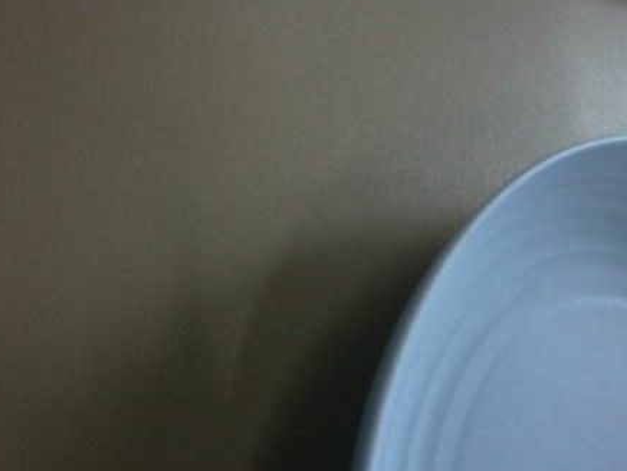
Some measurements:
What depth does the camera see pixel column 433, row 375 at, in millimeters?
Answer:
It's 174 mm away.
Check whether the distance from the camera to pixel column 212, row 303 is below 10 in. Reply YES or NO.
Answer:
YES
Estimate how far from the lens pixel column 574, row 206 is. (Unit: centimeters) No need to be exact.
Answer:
20 cm.
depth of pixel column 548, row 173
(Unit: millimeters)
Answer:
Somewhere near 185 mm.
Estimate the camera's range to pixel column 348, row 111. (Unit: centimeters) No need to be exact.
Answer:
The depth is 19 cm.
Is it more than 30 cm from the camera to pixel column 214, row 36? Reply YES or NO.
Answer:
NO
